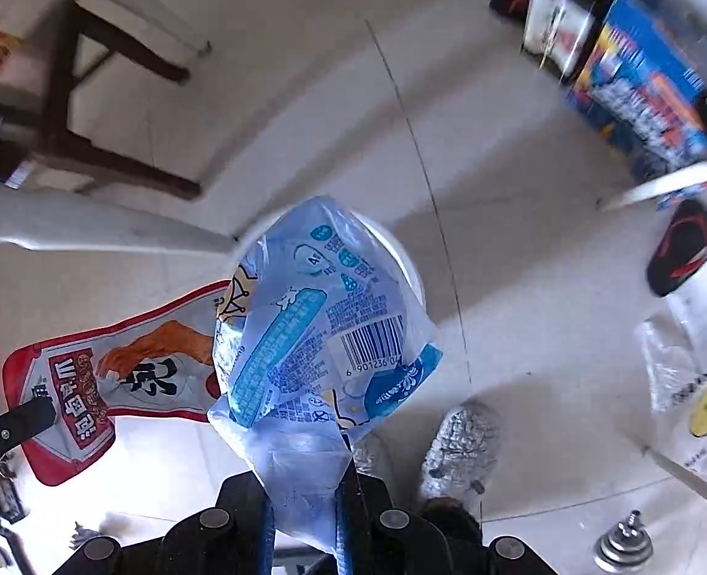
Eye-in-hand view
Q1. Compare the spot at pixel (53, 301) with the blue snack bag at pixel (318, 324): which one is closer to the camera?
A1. blue snack bag at pixel (318, 324)

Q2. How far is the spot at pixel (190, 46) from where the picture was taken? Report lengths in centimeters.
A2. 76.8

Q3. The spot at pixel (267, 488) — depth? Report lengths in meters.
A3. 0.088

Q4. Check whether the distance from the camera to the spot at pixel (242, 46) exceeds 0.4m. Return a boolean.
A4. true

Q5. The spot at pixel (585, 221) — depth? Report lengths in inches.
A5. 23.9

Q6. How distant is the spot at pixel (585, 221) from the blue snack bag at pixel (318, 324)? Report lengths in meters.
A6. 0.692

